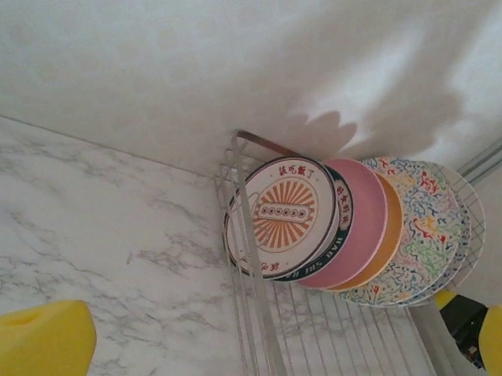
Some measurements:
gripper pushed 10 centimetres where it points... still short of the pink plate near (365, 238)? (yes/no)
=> Yes
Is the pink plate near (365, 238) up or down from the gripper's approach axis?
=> You'd move down.
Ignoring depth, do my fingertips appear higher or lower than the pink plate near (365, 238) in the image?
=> In the image, the fingertips appear lower than the pink plate near (365, 238).
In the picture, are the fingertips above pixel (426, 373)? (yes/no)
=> Yes.
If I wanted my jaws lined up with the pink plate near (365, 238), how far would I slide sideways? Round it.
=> 0.10 metres right or so.
